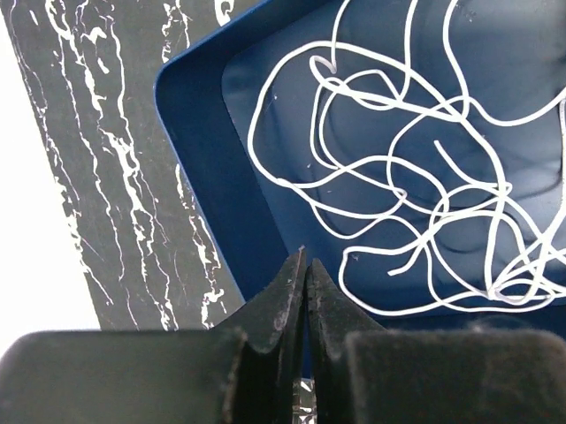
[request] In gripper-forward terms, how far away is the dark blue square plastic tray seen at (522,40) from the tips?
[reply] Approximately 8.0 cm
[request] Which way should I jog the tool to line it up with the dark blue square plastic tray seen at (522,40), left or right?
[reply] Right
